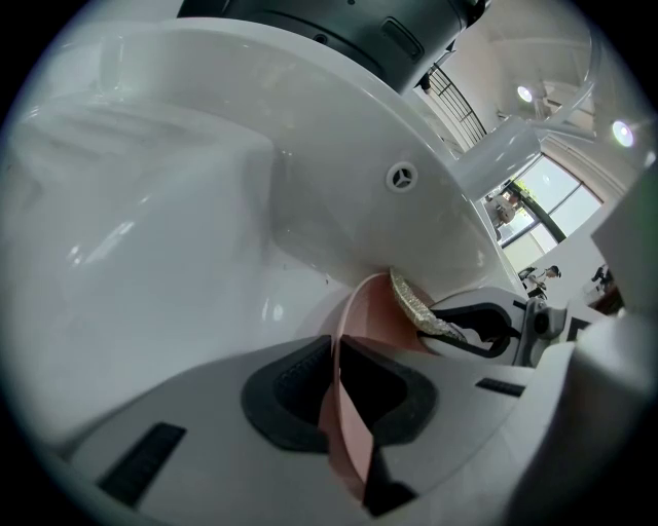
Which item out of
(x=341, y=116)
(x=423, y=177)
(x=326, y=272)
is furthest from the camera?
(x=326, y=272)

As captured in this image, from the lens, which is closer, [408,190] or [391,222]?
[408,190]

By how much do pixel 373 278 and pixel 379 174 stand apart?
0.331 feet

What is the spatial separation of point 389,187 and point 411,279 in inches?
5.48

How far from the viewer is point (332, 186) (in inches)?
4.65

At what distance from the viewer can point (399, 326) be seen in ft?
0.561

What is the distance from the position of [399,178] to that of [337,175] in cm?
5.2

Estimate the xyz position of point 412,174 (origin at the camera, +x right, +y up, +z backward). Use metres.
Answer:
(0.069, 0.073, -0.112)

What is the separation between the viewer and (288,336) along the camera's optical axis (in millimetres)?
123

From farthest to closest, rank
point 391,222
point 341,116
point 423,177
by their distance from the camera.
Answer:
point 391,222 > point 423,177 > point 341,116

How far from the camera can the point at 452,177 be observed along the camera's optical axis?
111 mm

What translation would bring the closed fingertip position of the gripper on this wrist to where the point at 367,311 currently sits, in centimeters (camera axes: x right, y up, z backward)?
(3.1, -0.1, -4.8)

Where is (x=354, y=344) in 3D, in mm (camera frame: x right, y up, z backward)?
(15, -54, -92)

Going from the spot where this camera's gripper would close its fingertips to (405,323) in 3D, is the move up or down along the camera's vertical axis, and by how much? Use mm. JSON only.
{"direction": "down", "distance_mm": 24}

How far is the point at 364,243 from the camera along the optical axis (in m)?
0.159

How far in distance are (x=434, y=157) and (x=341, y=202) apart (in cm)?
8.9

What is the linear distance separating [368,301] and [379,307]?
0.064ft

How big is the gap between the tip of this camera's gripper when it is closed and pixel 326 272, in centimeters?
7.0

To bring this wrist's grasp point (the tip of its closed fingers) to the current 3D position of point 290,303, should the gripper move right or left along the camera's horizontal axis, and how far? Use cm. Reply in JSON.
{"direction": "left", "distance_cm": 4.4}

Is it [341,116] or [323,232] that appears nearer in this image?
[341,116]

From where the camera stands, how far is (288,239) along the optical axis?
14.1 cm

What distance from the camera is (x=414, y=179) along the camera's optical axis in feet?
0.377

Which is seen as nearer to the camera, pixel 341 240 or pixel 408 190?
pixel 408 190

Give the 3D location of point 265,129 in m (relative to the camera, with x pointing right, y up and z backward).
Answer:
(-0.044, 0.088, -0.082)

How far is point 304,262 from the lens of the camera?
0.509 ft

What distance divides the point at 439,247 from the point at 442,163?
9.8cm

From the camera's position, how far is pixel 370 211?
135mm
